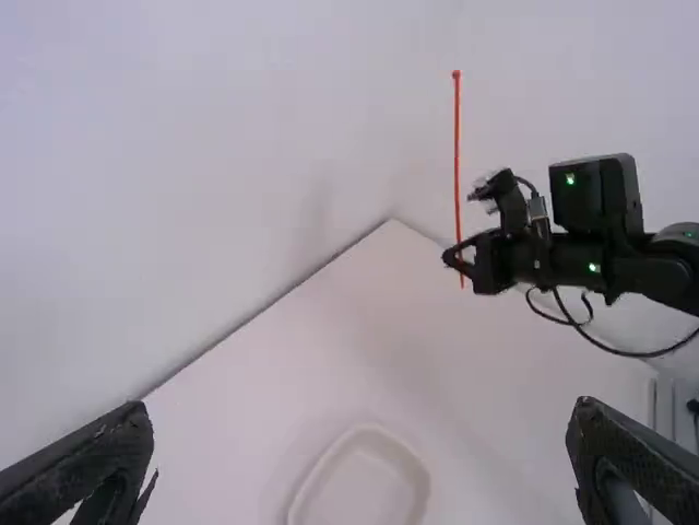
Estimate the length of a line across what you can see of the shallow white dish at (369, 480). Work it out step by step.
Actual span: about 16.0 cm
Opposite edges: (309, 475), (428, 475)
Span in pixels = 428 - 309 = 119 px
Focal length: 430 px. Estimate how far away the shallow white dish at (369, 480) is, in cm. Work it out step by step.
Depth = focal length * actual span / span in pixels = 430 * 16.0 / 119 = 57.8 cm
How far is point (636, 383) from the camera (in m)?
0.85
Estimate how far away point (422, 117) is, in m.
0.94
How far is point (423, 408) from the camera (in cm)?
68.2
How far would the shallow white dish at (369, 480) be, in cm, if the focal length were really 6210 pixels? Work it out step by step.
Depth = focal length * actual span / span in pixels = 6210 * 16.0 / 119 = 835.0 cm
